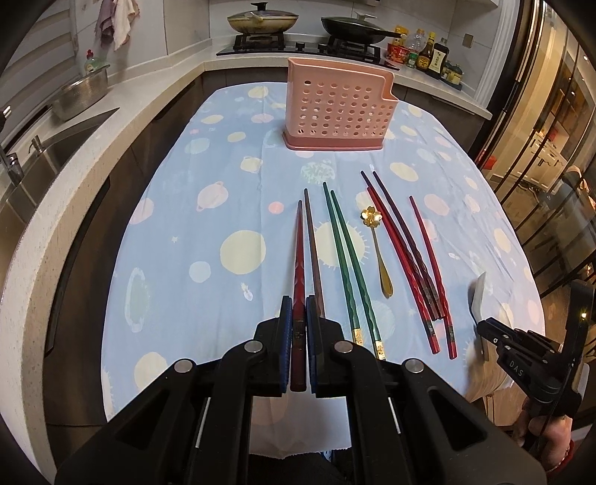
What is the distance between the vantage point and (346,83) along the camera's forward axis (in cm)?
26.6

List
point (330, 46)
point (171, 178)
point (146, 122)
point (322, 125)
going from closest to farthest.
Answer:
point (171, 178) → point (322, 125) → point (146, 122) → point (330, 46)

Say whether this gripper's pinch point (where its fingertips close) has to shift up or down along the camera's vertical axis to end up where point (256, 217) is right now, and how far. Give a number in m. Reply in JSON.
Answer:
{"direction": "up", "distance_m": 0.064}

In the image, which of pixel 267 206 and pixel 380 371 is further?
pixel 267 206

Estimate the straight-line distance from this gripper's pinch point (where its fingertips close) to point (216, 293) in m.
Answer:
0.118

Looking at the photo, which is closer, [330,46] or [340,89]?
[340,89]

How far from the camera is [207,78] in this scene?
2.106ft

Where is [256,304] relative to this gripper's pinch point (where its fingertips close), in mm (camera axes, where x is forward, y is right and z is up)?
(82, -40, -26)

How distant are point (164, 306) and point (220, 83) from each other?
823mm

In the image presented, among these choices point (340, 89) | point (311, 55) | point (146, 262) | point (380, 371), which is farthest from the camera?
point (311, 55)

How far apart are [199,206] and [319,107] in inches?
8.72

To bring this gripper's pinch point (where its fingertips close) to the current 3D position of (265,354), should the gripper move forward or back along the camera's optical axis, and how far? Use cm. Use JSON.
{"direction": "back", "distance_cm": 5.3}

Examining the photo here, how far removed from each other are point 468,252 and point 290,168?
11.67 inches

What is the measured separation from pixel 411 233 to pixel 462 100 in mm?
950

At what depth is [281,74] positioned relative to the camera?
2.200ft

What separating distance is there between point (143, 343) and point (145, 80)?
0.804 metres

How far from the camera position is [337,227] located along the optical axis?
0.892 ft

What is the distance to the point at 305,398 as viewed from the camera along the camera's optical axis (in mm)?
167

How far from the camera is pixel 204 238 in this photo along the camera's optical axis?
249mm

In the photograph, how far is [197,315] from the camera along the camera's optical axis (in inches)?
7.86

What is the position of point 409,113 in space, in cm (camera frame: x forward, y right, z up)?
(52.6, 31.8, 36.9)

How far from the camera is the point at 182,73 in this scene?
487mm

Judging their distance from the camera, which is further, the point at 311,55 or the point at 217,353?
the point at 311,55

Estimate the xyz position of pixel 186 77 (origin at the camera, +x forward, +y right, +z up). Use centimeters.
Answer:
(48.9, -33.1, 48.5)

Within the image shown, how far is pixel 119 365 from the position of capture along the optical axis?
0.154m

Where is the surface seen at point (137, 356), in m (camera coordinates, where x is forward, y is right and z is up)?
(0.165, -0.160, -0.113)

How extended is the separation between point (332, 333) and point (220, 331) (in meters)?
0.141
